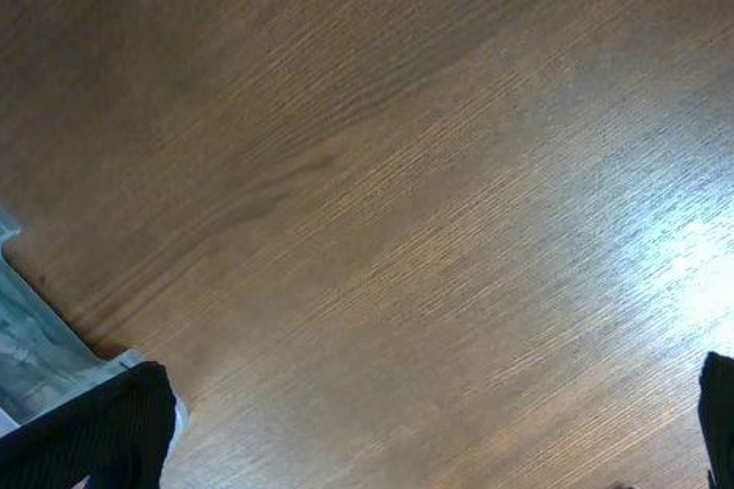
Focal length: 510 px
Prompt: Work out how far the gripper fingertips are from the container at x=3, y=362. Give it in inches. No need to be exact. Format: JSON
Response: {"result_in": 14}

